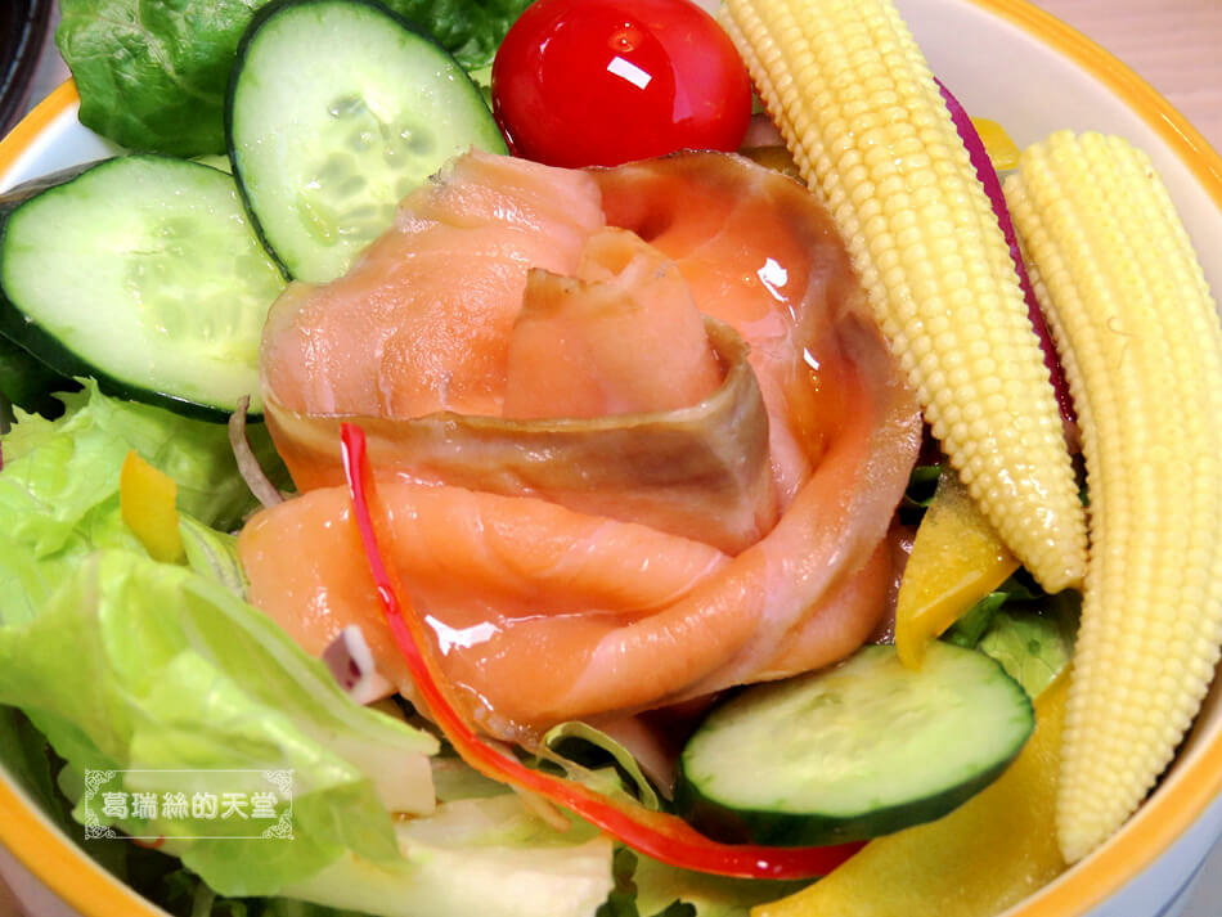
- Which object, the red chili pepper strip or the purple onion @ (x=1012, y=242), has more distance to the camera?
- The purple onion is deeper.
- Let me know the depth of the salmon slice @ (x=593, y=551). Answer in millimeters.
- Its depth is about 194mm.
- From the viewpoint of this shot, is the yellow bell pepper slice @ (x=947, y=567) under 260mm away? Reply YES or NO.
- YES.
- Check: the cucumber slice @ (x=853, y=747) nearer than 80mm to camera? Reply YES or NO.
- NO.
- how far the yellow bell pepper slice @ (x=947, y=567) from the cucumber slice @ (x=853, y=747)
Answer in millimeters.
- Close to 27mm.
